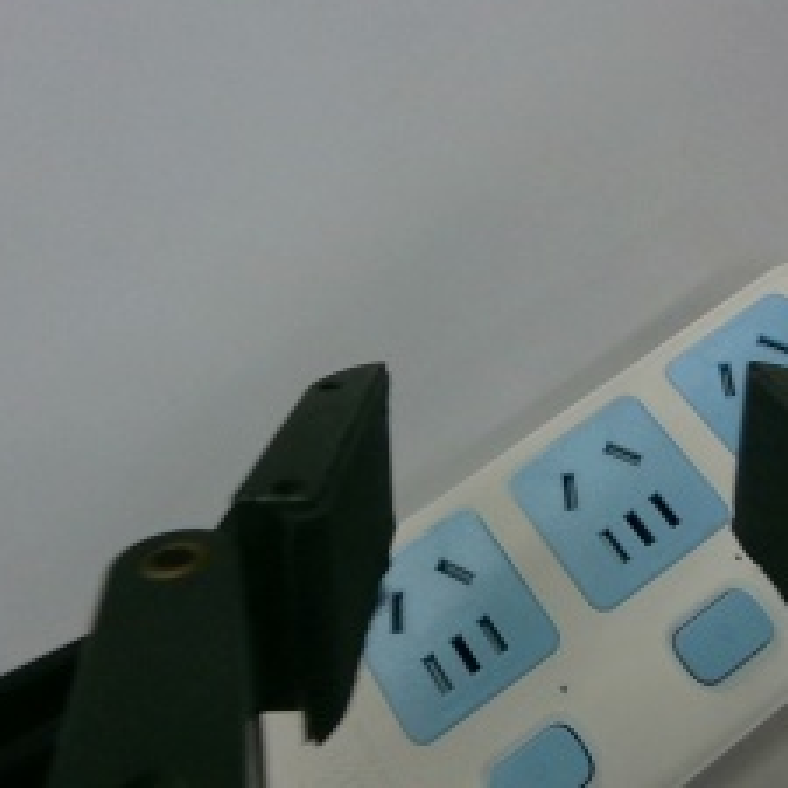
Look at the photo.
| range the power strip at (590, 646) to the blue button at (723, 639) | 2.5 centimetres. |
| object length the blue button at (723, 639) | 1.7 centimetres. |
